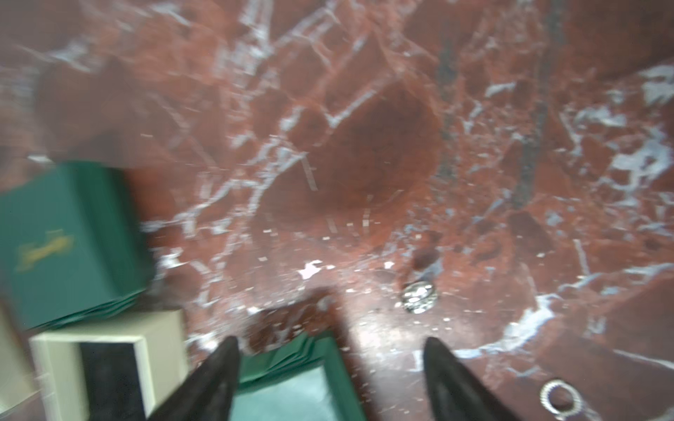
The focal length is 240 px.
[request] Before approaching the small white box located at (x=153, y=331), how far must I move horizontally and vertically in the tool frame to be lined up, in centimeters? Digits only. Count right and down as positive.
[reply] (-11.7, 4.9)
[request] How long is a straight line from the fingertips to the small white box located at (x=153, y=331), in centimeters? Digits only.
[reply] 13.5
